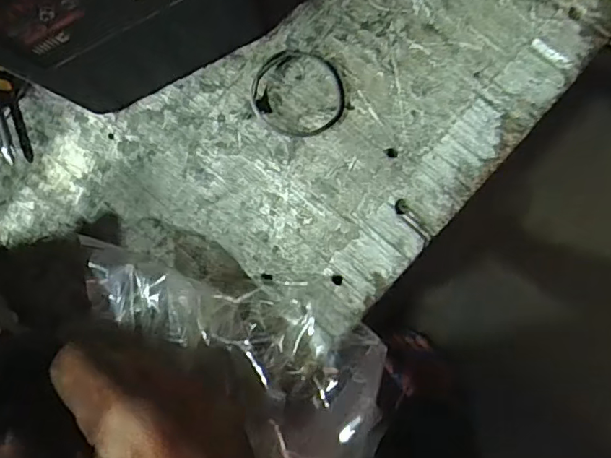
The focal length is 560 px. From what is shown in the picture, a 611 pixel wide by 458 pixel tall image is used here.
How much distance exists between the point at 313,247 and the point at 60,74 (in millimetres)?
143

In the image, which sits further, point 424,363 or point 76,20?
point 424,363

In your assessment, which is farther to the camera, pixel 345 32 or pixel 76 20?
pixel 345 32

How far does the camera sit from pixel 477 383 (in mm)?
1114

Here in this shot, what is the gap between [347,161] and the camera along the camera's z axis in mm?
289

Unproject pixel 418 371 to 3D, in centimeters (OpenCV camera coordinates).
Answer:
(21.7, 27.4, 106.9)

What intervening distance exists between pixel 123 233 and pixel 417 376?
2.868 ft

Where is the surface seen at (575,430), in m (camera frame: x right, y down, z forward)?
(0.662, 0.494, 1.362)

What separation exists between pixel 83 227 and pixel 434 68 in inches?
8.10

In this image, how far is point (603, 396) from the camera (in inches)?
52.27

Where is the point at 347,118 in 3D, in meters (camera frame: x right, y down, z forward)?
(0.022, -0.058, 0.290)

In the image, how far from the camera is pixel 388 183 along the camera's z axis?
0.285 m

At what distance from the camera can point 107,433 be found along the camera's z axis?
0.200 metres

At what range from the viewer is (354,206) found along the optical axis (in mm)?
287

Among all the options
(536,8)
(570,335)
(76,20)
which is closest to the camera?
(76,20)

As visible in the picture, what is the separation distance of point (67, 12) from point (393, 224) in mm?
173

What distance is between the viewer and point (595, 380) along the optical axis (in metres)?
1.350

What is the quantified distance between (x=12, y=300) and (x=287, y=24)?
0.705 ft

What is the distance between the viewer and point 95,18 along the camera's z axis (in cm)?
22.0

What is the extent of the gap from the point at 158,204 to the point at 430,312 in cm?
96.7

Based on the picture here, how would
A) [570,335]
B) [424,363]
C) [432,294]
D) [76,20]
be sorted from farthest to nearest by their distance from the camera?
[570,335], [432,294], [424,363], [76,20]

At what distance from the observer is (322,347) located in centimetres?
28.3

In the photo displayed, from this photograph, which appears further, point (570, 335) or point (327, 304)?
point (570, 335)
